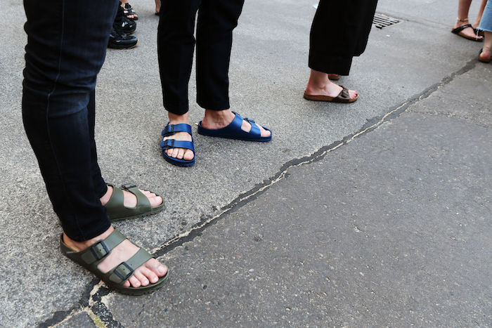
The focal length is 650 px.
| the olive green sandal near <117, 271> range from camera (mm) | 1605 |
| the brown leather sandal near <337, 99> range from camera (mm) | 2613 |
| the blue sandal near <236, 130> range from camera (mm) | 2219 |
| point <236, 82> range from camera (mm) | 2731 |
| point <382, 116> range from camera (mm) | 2537 |
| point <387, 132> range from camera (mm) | 2407 |
